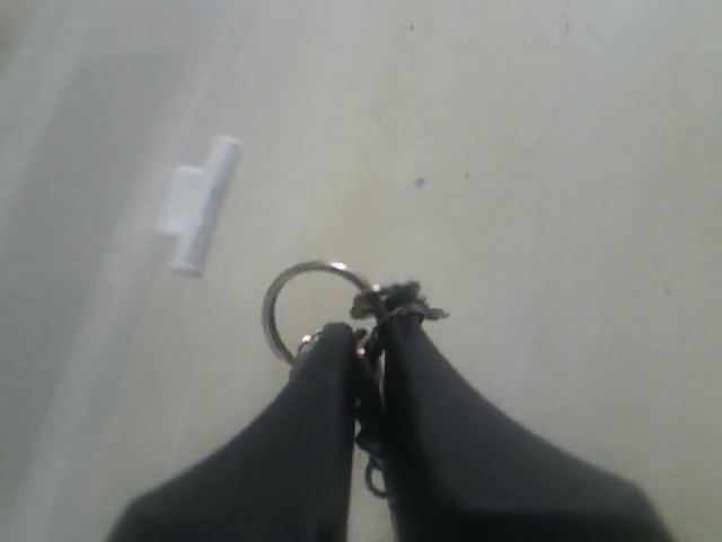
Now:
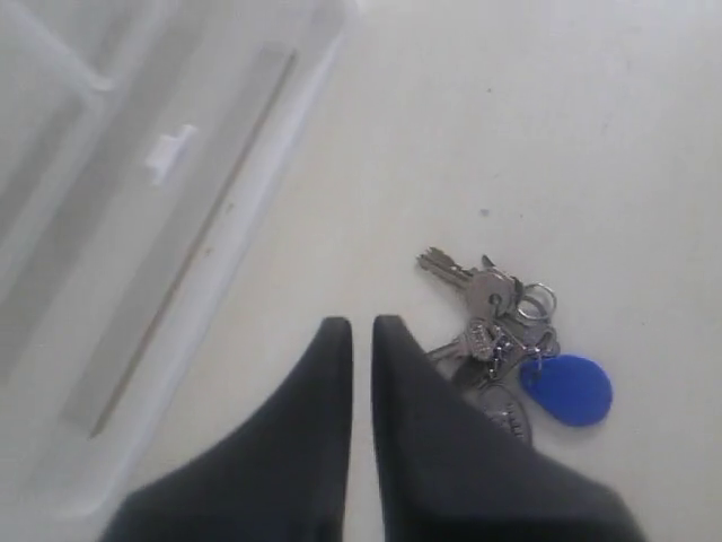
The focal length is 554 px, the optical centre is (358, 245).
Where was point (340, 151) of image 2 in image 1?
[225, 135]
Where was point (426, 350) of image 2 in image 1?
hidden
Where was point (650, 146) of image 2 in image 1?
[624, 18]
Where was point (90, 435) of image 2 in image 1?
out of view
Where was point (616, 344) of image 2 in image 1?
[618, 329]
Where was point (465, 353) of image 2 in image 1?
hidden
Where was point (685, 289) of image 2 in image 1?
[714, 220]
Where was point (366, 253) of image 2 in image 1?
[264, 260]
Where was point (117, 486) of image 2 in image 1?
out of view
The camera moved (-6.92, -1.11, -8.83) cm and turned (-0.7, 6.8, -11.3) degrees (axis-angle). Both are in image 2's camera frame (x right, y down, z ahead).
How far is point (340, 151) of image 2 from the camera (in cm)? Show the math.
In image 1: (225, 135)
Lens distortion: small
Without the rotation = (225, 135) rotated by (0.7, -6.8, 11.3) degrees = (179, 93)
Disparity in x = 179 - 340 = -161 px
Pixels from centre = 179 - 358 = -179 px
Depth = (focal length · move right - pixels from centre · move ahead) / disparity = (554 · (-6.92) - (-179) · (-8.83)) / (-161) = (-3833.68 - 1580.57) / (-161) = -5414.25 / (-161) = 33.6 cm
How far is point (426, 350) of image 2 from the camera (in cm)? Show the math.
In image 1: hidden, so can't triangulate
Depth ≈ 28.0 cm
